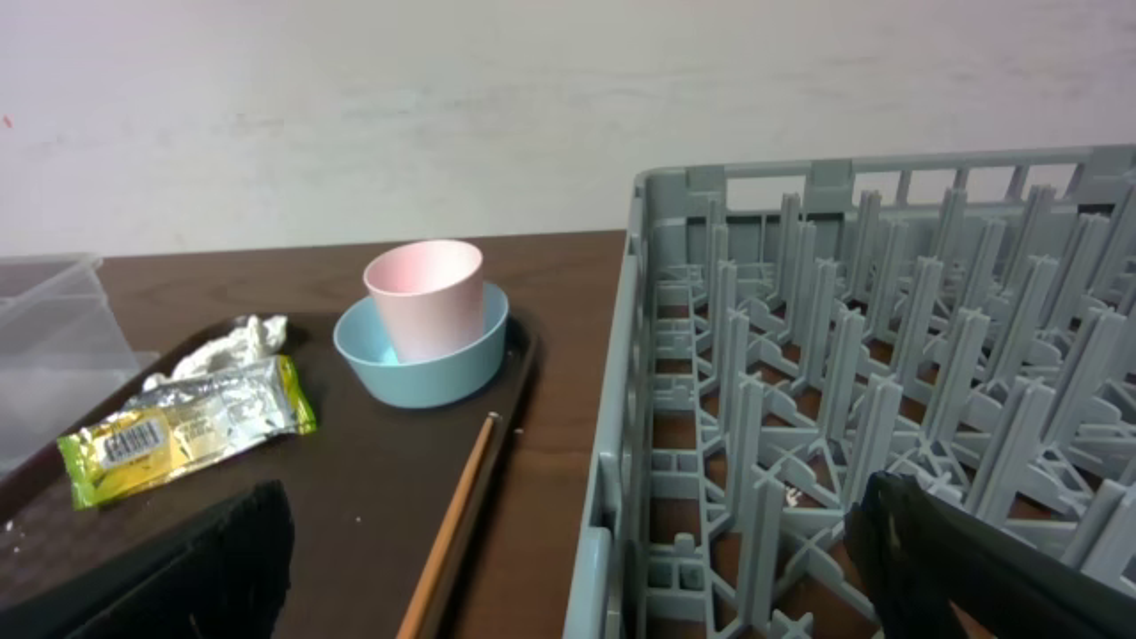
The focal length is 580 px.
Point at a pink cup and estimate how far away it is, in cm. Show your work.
Position in the image: (448, 260)
Edge pixels: (380, 314), (482, 281)
Span in the image = sqrt((482 - 380)^2 + (314 - 281)^2) = 107 px
Real span ≈ 6.5 cm
Distance = focal length * real span / span in the image = 580 * 6.5 / 107 = 35.2 cm
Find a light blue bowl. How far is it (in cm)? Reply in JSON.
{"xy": [419, 384], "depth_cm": 36.0}
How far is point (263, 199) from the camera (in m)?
0.637
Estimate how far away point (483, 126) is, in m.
0.574
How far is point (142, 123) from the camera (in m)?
0.605
